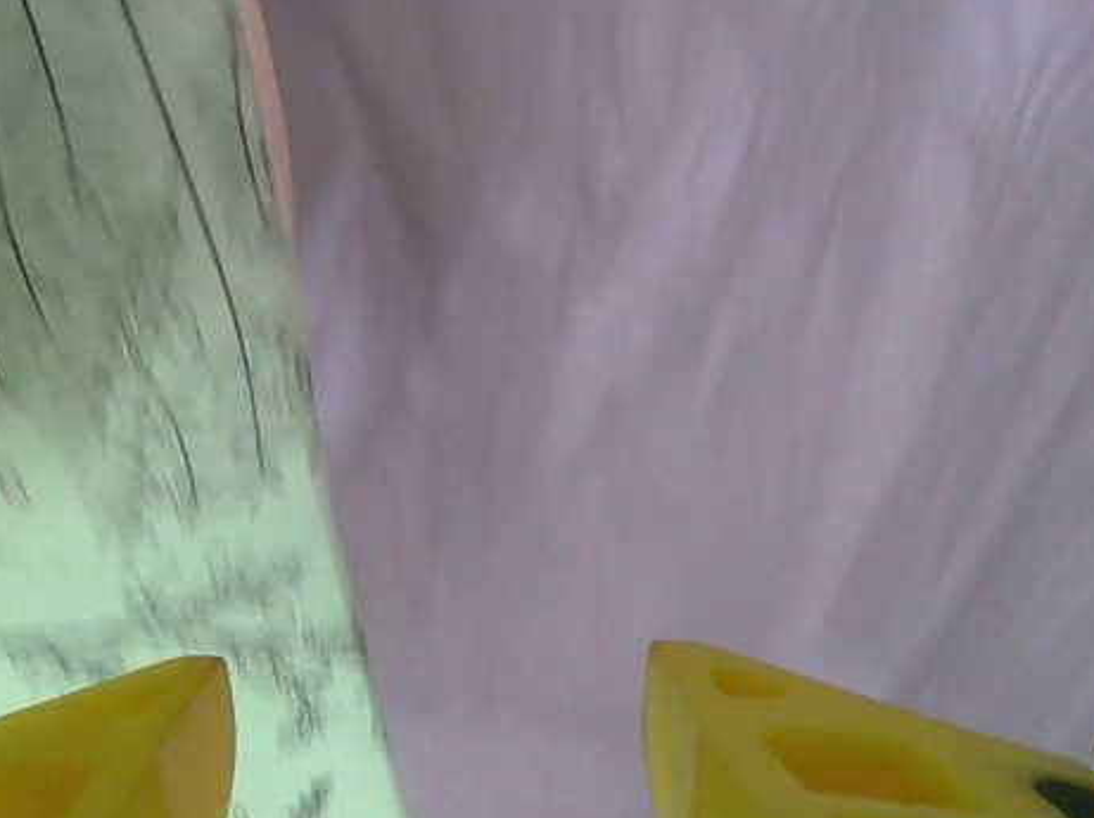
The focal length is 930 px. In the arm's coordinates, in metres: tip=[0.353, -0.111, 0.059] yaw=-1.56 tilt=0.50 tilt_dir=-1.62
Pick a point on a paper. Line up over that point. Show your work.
Paper: pixel (715, 259)
Going straight down, the gripper lands at: (271, 471)
Error right in the picture ≈ 0.077 m
Error up in the picture ≈ 0.016 m
Picture right, in the arm's axes = (cos(yaw), sin(yaw)) = (cos(-1.56), sin(-1.56)) = (0.011, -1.000)
Picture up, in the arm's axes = (-sin(yaw), cos(yaw)) = (1.000, 0.011)
Move = error right × picture right + error up × picture up = 0.077 × (0.011, -1.000) + 0.016 × (1.000, 0.011) = (0.017, -0.077) m
Goal = tip + move = (0.353, -0.111) + (0.017, -0.077) = (0.370, -0.188) m
Distance to move = √(0.017² + (-0.077)²) = 0.079 m
Lined up before moving (within 0.02 m)? 0.079 ≥ 0.02, so no
